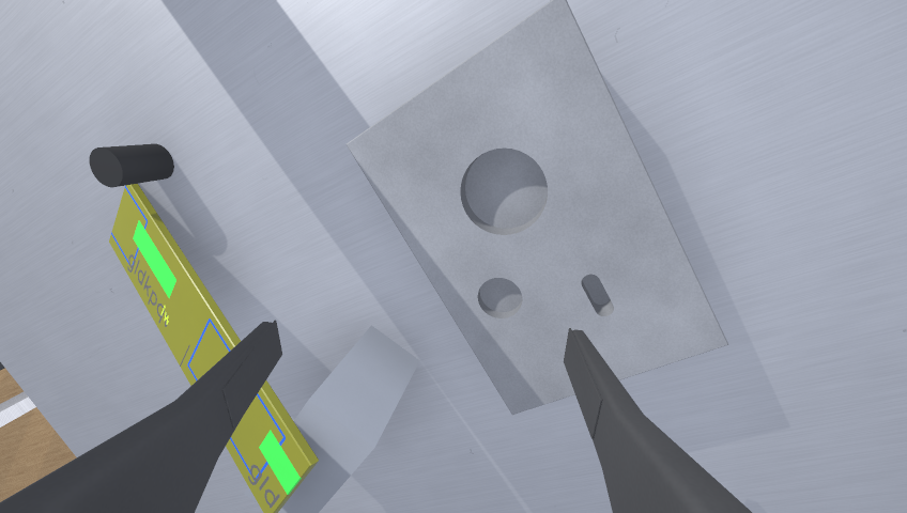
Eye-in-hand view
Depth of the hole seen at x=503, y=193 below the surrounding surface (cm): 1
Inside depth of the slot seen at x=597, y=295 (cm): 1
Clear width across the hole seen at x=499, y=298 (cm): 2
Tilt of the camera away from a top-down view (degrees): 23
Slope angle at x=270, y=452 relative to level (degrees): 22
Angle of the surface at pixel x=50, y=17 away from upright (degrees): 90
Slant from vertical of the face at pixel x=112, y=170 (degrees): 90
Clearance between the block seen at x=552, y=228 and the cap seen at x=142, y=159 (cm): 13
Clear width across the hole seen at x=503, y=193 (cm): 3
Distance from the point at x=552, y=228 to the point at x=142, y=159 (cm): 22
